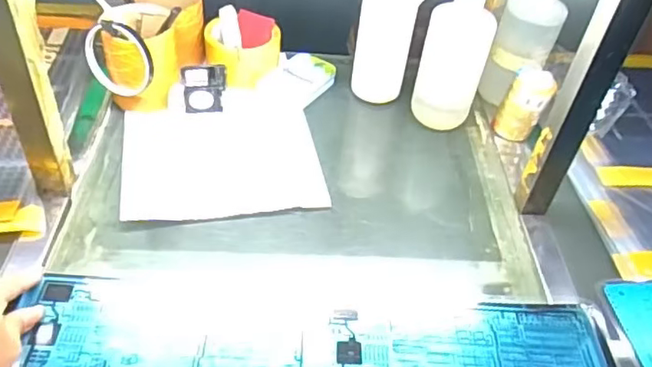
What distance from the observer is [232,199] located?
2.022ft

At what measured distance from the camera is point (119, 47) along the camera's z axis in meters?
0.64

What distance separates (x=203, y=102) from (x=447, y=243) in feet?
1.07

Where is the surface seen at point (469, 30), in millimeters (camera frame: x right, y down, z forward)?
(160, -171, 648)

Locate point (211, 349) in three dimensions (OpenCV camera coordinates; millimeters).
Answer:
(-96, 139, 485)

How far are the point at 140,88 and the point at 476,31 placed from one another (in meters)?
0.38

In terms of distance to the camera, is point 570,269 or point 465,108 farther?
point 465,108

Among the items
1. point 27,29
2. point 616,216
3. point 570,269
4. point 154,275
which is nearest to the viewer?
point 27,29

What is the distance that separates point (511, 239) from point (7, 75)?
500mm

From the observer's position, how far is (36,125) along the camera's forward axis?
0.52m

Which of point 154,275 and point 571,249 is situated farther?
point 571,249

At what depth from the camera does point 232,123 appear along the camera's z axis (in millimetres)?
696

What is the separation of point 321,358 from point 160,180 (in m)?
0.27

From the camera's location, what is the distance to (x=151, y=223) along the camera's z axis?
583mm

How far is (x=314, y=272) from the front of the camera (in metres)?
0.55

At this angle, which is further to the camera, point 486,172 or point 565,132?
point 486,172

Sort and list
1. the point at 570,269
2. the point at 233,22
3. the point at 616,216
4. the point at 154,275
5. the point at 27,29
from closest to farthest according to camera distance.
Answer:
the point at 27,29 → the point at 154,275 → the point at 570,269 → the point at 616,216 → the point at 233,22

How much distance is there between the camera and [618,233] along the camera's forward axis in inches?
24.75

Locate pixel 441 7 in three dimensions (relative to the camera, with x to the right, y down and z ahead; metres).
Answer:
(0.128, -0.196, 0.646)

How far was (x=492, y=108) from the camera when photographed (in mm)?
753

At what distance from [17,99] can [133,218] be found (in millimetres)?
152

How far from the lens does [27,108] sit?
1.669ft

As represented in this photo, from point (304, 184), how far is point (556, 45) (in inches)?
14.22
